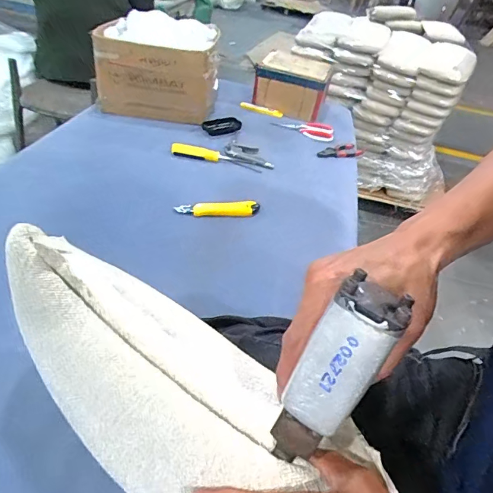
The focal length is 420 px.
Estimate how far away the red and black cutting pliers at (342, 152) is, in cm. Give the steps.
Edge pixels: (317, 153), (363, 151)
True span parallel to the image plane ~ 12.6 cm
Span in pixels = sqrt((363 - 317)**2 + (153 - 151)**2) = 46 px
Distance = focal length * true span / span in pixels = 420 * 12.6 / 46 = 115.0 cm
